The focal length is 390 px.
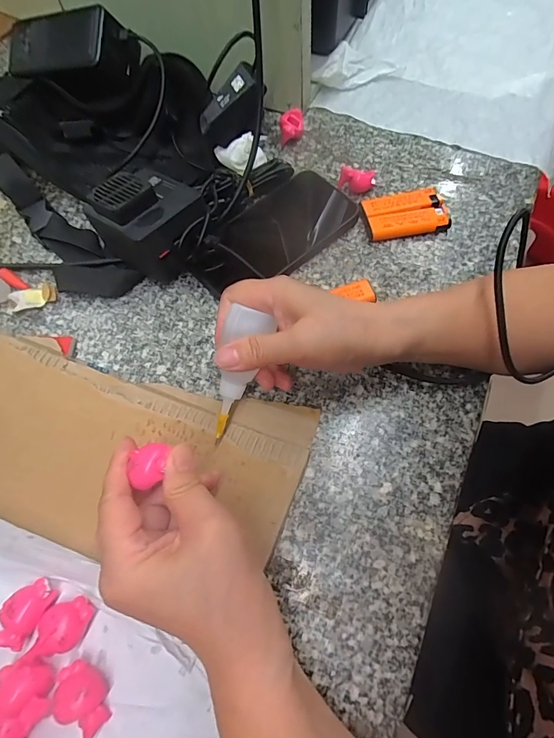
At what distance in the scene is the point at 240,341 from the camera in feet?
0.82

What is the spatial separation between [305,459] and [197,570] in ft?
0.39

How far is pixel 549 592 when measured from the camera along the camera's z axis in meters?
0.22

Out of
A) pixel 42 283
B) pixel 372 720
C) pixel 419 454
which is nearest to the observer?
pixel 372 720

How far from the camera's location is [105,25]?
38.7cm

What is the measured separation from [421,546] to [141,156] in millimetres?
452

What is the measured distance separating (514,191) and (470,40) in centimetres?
26.6

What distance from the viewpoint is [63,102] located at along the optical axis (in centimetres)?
41.4

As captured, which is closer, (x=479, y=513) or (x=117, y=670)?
(x=117, y=670)

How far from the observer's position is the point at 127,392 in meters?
0.32

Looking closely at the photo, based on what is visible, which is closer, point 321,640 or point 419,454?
point 321,640

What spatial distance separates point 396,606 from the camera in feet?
0.81

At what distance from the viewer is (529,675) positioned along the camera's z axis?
206 millimetres

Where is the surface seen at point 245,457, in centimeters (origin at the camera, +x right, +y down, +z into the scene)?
(-2.1, 6.6, 28.6)

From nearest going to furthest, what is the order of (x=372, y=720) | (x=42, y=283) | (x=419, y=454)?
(x=372, y=720) → (x=419, y=454) → (x=42, y=283)

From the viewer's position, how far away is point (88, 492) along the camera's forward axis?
0.921 ft

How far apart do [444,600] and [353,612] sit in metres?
0.22

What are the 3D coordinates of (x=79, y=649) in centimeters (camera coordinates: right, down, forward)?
(-11.5, 16.7, 23.9)

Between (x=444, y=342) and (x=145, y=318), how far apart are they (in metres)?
0.25

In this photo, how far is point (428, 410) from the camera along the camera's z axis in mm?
301

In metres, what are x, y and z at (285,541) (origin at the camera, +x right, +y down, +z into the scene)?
(0.007, 0.121, 0.270)

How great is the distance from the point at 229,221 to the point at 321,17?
0.845 ft

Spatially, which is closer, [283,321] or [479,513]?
[283,321]
